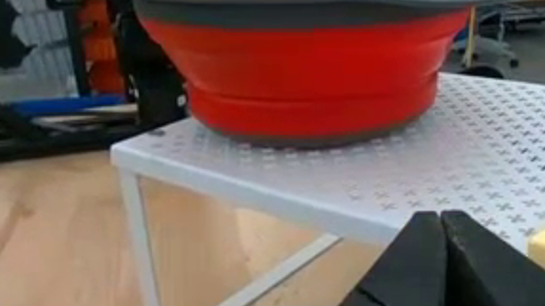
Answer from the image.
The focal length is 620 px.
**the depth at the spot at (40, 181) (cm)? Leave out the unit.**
68.5

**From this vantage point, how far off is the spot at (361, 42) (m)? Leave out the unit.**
0.262

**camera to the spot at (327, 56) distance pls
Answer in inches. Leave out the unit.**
10.5

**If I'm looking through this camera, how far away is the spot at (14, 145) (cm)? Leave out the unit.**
74.8

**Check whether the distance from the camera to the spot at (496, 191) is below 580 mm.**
Yep

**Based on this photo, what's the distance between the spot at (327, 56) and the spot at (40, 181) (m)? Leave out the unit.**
0.498

